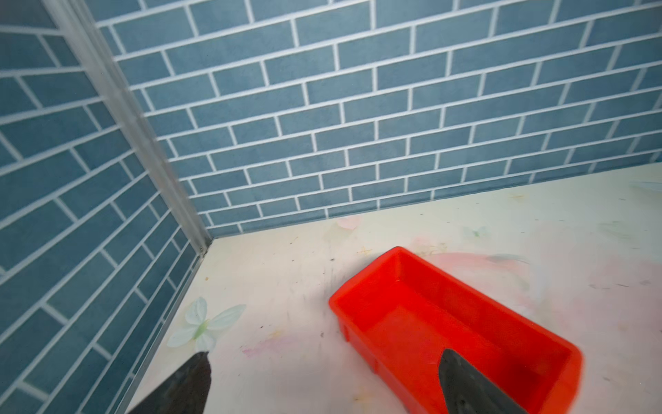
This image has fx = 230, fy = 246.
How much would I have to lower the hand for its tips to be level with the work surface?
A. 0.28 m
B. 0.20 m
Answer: B. 0.20 m
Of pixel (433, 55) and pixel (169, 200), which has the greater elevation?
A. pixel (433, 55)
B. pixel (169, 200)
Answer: A. pixel (433, 55)
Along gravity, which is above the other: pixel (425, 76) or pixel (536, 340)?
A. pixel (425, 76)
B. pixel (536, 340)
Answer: A. pixel (425, 76)
